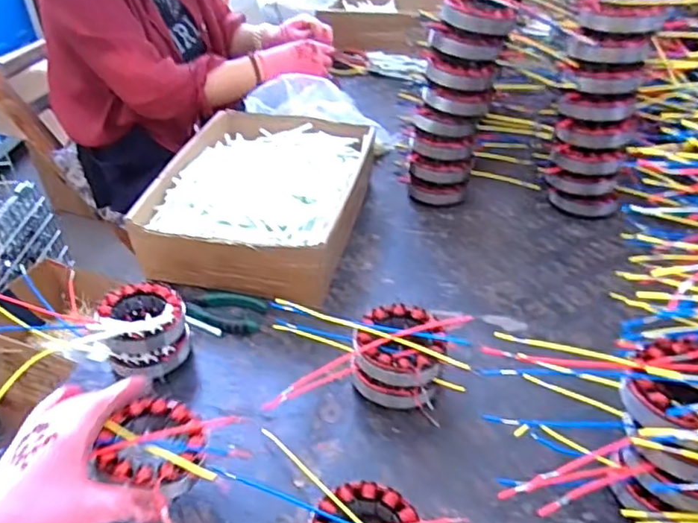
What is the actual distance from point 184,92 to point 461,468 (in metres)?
0.73

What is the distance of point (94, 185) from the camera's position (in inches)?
44.83

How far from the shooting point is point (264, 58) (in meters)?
0.98

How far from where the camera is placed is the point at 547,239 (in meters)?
0.78

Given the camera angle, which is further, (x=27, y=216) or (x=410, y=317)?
(x=27, y=216)

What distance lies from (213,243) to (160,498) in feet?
0.99

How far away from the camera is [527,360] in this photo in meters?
0.49

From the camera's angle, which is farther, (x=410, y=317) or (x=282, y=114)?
(x=282, y=114)

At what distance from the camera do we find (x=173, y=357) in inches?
22.37

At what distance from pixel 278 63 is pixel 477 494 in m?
0.76

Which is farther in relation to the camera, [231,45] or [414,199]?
[231,45]

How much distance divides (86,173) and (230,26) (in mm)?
430

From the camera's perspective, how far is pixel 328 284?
26.98 inches

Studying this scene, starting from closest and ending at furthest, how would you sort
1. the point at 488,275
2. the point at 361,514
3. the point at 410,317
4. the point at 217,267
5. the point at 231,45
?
the point at 361,514 < the point at 410,317 < the point at 217,267 < the point at 488,275 < the point at 231,45

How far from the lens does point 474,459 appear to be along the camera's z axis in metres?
0.52

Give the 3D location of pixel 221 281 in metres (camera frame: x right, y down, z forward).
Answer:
(-0.152, 0.024, 0.666)

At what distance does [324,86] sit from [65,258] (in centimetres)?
88.9

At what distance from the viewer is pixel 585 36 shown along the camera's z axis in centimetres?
71.1

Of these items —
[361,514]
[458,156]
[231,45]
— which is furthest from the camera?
[231,45]

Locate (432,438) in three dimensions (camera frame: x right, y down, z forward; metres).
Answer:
(0.074, 0.162, 0.529)

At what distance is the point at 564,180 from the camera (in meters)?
0.79

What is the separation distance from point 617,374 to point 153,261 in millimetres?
486

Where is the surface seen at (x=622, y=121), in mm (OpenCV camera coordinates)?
(324, -167, 750)
